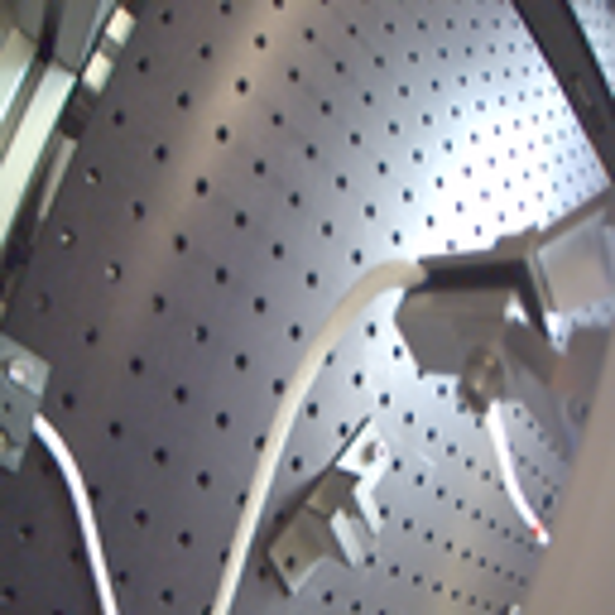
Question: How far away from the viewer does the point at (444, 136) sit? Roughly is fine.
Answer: ~352 millimeters

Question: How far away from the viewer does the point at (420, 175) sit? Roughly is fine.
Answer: ~335 millimeters

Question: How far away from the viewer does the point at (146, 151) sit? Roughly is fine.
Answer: ~229 millimeters

